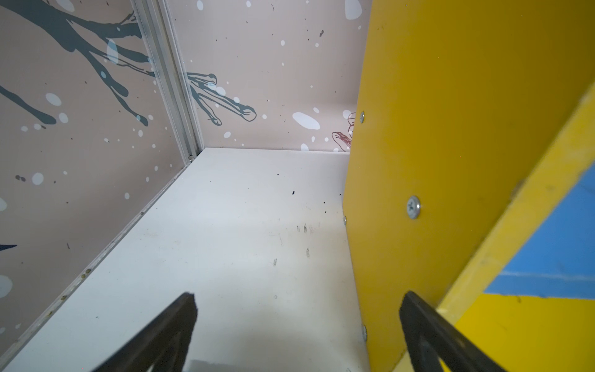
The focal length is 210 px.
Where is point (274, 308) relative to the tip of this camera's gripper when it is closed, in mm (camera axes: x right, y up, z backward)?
(-20, -63, -107)

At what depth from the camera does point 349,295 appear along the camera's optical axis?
0.209m

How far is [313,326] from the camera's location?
187mm

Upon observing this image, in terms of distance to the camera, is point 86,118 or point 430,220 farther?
point 86,118

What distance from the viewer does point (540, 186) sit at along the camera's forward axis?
5.3cm

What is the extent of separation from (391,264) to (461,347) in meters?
0.067

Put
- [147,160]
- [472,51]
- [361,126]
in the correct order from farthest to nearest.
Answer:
[147,160], [361,126], [472,51]

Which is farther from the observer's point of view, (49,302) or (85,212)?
(85,212)

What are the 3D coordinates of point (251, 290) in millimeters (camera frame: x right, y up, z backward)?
(-46, -105, -215)

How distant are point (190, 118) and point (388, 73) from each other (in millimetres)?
451

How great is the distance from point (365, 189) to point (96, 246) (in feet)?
1.242

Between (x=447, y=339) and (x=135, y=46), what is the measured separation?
0.507 m

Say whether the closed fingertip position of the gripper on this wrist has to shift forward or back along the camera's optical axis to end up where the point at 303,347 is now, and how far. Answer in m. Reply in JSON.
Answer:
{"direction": "forward", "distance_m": 0.080}

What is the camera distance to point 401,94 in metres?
0.121

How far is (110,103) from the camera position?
0.317 metres

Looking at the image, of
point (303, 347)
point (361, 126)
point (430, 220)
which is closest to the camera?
point (430, 220)

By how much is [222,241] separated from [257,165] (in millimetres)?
180

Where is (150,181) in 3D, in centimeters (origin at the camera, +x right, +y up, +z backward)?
(-27.9, -0.1, -40.0)

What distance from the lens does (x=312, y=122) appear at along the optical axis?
18.58 inches

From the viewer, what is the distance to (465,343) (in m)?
0.065

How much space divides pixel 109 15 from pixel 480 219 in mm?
480

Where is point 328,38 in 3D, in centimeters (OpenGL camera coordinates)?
(6.0, 24.8, -39.0)

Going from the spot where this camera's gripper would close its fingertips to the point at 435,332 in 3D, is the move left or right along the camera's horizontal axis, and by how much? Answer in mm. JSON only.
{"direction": "right", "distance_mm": 48}

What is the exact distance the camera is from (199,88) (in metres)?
0.450

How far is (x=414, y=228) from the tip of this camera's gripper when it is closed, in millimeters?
67

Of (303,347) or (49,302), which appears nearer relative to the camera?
(303,347)

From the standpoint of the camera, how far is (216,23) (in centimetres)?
38.4
